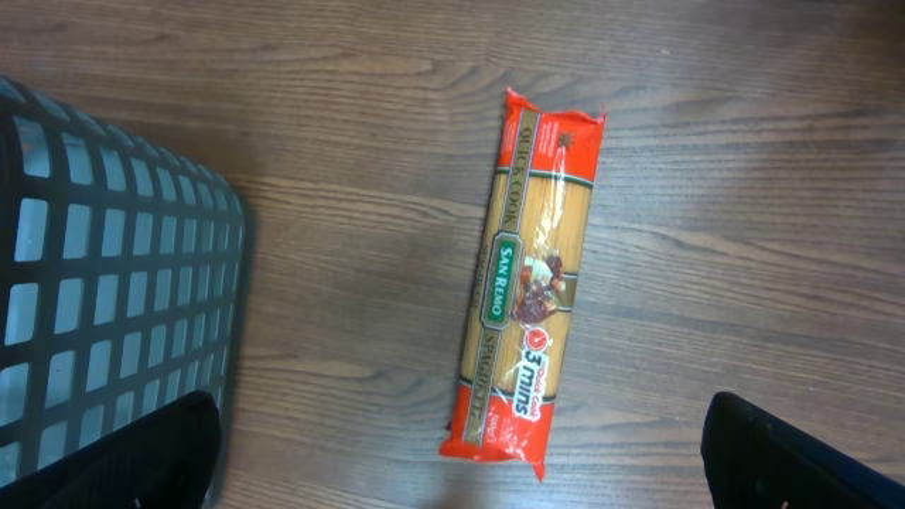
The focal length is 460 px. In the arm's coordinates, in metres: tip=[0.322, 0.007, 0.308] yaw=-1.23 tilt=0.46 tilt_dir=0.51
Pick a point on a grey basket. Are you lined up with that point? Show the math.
Grey basket: pixel (123, 219)
Where the gripper would land: (483, 297)
Offset right in the picture ≈ -0.191 m
Offset up in the picture ≈ 0.052 m
Picture right, in the arm's axes = (cos(yaw), sin(yaw)) = (cos(-1.23), sin(-1.23)) = (0.334, -0.942)
Picture up, in the arm's axes = (-sin(yaw), cos(yaw)) = (0.942, 0.334)
Move = offset right × picture right + offset up × picture up = -0.191 × (0.334, -0.942) + 0.052 × (0.942, 0.334) = (-0.015, 0.197) m
Goal = tip + move = (0.322, 0.007) + (-0.015, 0.197) = (0.307, 0.204) m
Length of the move = √((-0.015)² + 0.197²) = 0.198 m
Lined up (within 0.02 m)? 0.198 ≥ 0.02, so no
